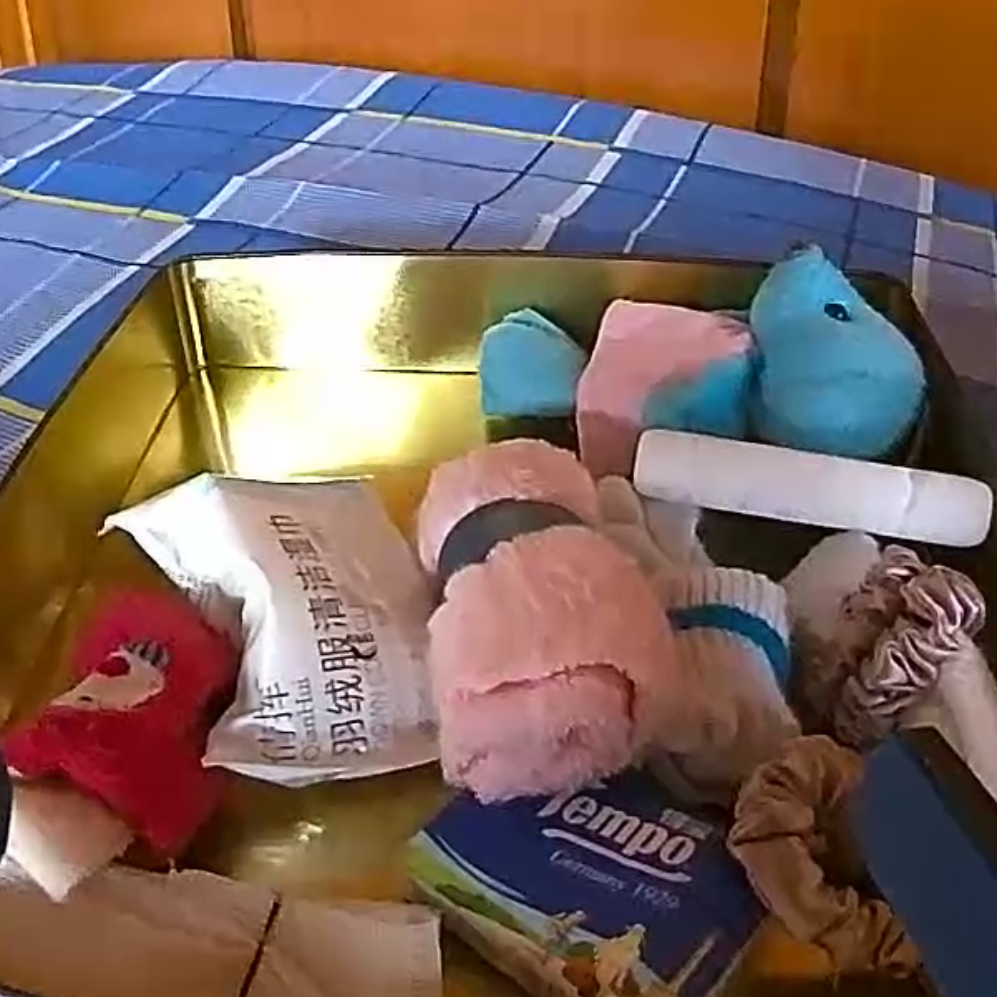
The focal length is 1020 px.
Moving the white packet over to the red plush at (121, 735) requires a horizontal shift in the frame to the left.
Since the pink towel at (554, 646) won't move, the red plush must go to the right in the image to meet it.
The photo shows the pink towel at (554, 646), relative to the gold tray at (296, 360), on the right.
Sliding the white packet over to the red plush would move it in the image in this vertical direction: down.
